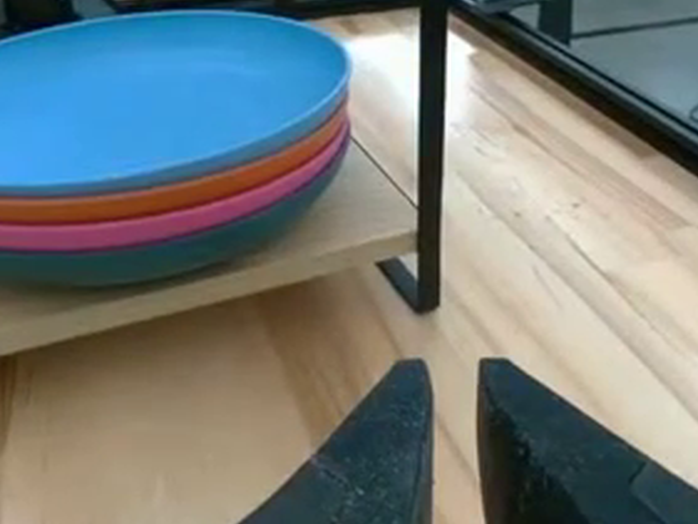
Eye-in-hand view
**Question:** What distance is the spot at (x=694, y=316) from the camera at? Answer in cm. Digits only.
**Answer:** 36.7

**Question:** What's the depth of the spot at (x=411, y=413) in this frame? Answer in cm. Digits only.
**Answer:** 8.9

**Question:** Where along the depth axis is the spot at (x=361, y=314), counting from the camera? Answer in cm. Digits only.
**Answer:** 37.4

